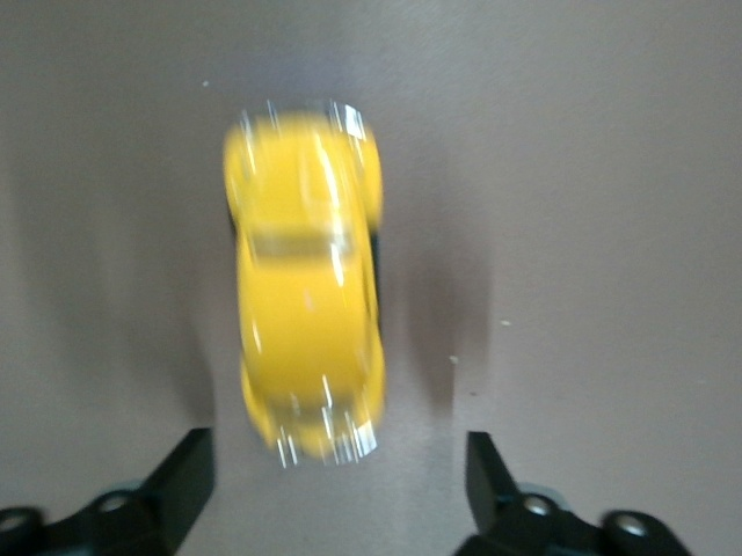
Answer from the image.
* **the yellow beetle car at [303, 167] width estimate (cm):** 3.6
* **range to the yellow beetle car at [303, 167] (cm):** 11.3
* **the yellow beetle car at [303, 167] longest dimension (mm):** 124
